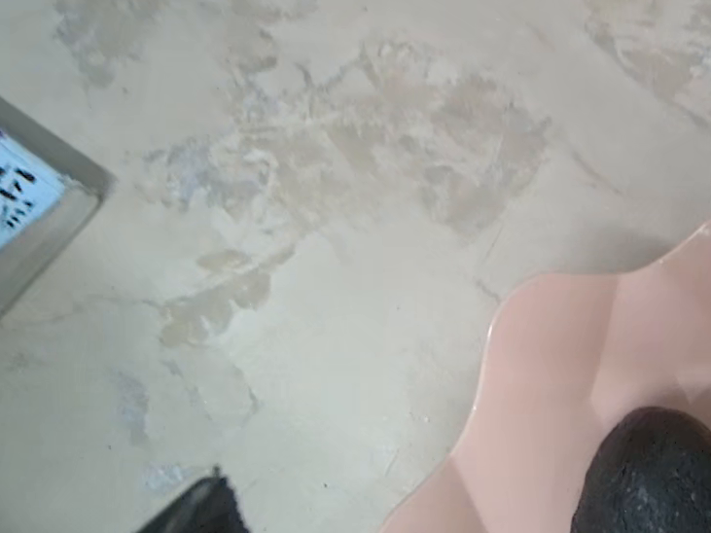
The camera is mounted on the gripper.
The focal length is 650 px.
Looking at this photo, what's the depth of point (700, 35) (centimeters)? 32.4 cm
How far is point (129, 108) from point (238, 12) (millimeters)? 85 mm
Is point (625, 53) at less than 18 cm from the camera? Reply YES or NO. NO
